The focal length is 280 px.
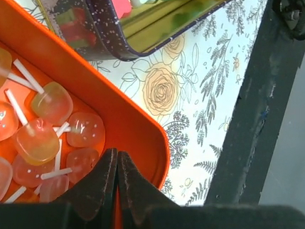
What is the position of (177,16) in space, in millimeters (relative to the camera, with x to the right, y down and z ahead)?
(16, -67, 194)

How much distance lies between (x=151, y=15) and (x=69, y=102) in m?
0.091

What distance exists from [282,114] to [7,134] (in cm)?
35.6

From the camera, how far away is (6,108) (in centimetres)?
12.5

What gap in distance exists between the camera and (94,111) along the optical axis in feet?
0.527

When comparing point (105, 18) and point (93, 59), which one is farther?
point (93, 59)

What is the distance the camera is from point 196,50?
24.3 cm

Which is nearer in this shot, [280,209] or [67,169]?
[280,209]

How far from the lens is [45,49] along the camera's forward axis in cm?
11.1

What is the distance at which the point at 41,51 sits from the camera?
0.114m

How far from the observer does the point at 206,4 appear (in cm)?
19.3

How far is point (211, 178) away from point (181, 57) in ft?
0.415

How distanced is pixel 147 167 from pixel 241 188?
0.727 ft

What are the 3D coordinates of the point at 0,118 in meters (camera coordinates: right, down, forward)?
(-0.071, 0.002, 0.122)

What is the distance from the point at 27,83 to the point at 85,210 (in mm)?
87

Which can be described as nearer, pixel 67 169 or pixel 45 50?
pixel 45 50

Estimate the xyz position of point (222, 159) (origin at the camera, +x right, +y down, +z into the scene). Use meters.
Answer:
(0.070, 0.046, 0.294)

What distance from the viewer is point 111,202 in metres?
0.082

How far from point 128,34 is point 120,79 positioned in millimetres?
30

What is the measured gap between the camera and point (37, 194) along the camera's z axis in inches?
5.55

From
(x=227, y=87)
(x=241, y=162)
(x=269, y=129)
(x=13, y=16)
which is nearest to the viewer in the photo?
(x=13, y=16)

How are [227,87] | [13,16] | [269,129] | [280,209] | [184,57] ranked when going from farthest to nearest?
[269,129] > [227,87] > [184,57] > [13,16] > [280,209]

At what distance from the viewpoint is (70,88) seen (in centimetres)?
14.3
